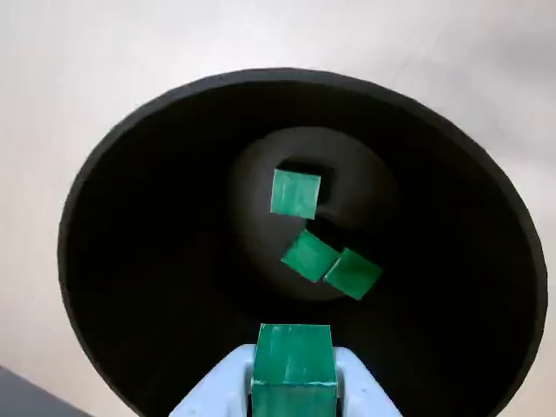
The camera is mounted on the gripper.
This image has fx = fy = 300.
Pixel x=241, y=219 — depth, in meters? 0.176 m.
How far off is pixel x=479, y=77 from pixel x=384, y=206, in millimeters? Estimated: 67 mm.
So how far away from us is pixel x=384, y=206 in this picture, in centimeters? Roughly 16.0 cm.
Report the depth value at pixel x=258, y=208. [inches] Pixel x=258, y=208 sits about 6.8 in away.
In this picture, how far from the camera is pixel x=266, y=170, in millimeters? 162 mm, roughly.
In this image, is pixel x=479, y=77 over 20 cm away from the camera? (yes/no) No.
